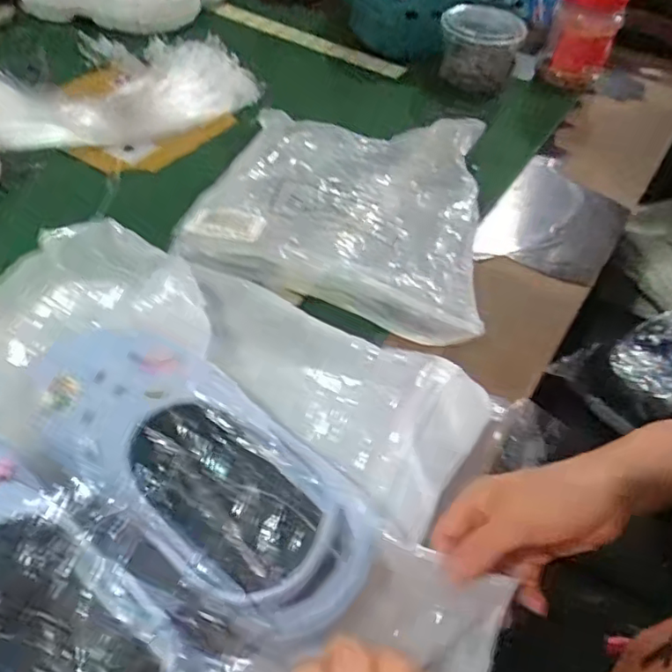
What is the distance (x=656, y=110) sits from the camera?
37.80 inches

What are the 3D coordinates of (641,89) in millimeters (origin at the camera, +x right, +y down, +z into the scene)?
(504, -406, 982)

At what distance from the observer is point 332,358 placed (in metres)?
0.43

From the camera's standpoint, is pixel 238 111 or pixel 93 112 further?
pixel 238 111

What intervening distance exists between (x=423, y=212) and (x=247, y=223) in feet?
0.61

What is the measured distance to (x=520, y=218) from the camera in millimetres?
682

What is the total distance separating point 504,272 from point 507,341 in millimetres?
73

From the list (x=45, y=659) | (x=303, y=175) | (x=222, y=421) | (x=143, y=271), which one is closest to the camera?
(x=45, y=659)

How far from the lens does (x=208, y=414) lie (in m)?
0.32

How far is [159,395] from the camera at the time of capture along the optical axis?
324 mm

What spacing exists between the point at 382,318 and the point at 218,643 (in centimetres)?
30.9

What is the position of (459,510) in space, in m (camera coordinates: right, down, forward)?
(0.074, 0.105, 0.352)

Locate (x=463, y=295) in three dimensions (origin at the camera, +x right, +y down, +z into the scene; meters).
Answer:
(0.111, -0.035, 0.516)

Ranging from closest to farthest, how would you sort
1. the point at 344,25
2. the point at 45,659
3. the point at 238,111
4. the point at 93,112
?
the point at 45,659 → the point at 93,112 → the point at 238,111 → the point at 344,25

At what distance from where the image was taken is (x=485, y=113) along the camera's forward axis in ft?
3.04

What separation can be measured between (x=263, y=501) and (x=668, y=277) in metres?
0.96

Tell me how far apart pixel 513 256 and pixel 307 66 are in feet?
1.81

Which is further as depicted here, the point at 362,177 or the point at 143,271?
the point at 362,177

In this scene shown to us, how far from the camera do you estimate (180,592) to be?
28.4 cm

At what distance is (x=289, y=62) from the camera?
1.01 metres

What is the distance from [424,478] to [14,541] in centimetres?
23.1

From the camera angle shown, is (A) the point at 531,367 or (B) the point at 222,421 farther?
(A) the point at 531,367

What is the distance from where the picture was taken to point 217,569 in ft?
0.95
